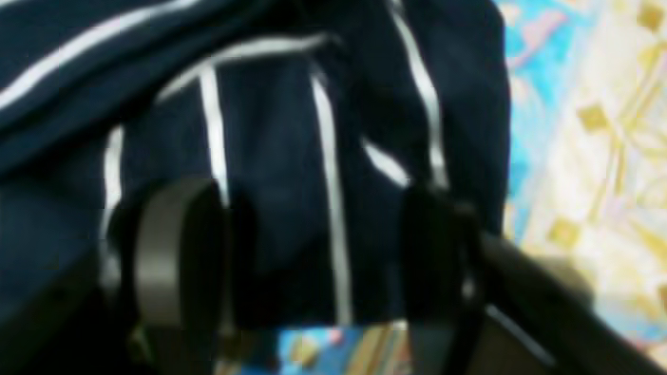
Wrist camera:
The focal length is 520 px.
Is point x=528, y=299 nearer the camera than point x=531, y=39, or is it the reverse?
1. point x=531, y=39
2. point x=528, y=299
2. point x=528, y=299
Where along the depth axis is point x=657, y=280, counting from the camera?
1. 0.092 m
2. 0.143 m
2. 0.143 m
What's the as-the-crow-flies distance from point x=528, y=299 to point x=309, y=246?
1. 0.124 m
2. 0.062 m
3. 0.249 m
2. 0.062 m
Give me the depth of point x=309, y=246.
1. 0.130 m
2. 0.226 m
1. 0.130 m
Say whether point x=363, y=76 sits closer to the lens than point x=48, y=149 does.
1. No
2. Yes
1. No
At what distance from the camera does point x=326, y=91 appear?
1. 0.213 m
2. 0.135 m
2. 0.135 m
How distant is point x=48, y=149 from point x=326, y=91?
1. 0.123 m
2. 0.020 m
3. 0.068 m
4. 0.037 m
3. 0.068 m
